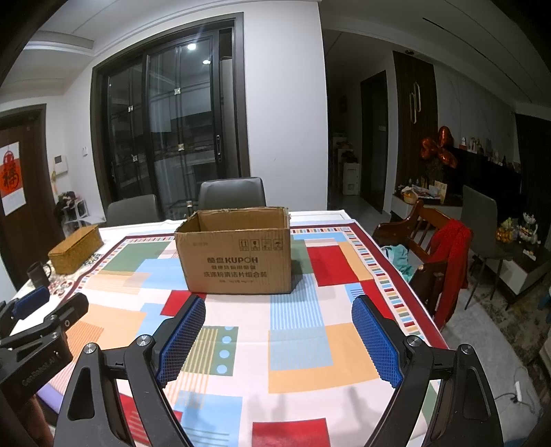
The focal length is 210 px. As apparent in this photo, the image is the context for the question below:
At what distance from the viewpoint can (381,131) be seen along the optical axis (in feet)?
8.260

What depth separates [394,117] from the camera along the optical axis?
2.007 meters

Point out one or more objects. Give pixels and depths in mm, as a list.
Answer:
- red cloth (444, 261): 550 mm

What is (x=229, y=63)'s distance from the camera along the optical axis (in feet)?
3.978

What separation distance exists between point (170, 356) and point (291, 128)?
154.7 cm

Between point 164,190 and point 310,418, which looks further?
point 164,190

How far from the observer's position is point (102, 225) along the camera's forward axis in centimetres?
157.5

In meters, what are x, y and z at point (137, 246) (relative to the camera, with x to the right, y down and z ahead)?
(-0.530, 0.036, 0.670)

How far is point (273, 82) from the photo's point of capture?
1.212 m

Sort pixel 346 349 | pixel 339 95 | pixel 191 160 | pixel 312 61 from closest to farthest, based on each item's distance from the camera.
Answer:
pixel 346 349 → pixel 312 61 → pixel 191 160 → pixel 339 95

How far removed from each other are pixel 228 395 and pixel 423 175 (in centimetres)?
290.1

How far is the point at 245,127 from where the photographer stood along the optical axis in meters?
1.370

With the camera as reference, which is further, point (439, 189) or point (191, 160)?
point (439, 189)

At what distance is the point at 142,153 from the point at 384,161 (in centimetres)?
289.8

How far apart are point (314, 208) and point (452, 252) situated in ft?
3.911

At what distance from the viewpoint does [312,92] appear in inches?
49.22

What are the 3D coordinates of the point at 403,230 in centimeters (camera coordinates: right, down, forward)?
(55.8, -3.0, 83.2)

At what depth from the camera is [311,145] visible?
1431 millimetres
